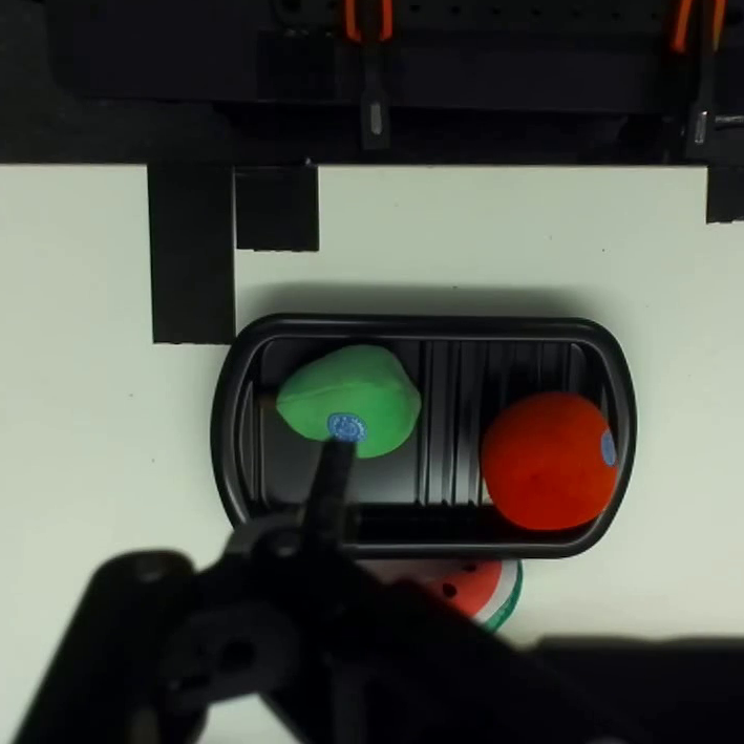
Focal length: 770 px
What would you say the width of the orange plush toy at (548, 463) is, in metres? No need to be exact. 0.08 metres
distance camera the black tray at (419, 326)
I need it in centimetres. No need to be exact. 45 centimetres
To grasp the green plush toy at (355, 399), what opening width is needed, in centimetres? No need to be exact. 7 centimetres
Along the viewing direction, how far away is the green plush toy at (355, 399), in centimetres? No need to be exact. 42 centimetres
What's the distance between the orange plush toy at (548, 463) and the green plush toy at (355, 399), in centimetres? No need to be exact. 11 centimetres
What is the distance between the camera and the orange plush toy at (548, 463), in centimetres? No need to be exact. 42 centimetres
